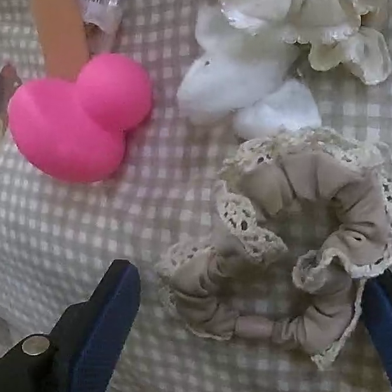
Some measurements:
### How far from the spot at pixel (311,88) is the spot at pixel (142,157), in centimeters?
Estimated: 6.3 cm.

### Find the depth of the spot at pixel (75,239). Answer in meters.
It's 0.146 m away.

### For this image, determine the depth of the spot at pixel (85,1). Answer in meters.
I'd estimate 0.138 m.

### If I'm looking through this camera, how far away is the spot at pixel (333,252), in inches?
Maybe 3.4 in.

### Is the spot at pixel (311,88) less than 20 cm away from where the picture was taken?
yep

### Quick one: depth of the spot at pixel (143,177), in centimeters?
About 13.6 cm from the camera.

